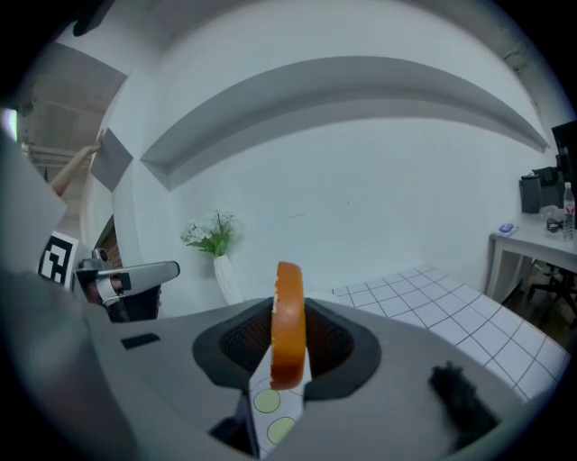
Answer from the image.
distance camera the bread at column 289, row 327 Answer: 8.5 cm
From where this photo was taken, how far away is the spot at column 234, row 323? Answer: 6.1 cm
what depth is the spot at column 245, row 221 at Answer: 46.1 cm
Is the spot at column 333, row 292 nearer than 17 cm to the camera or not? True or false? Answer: False
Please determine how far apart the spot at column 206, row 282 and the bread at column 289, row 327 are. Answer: 60.2 cm
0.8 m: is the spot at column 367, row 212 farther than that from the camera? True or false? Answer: False
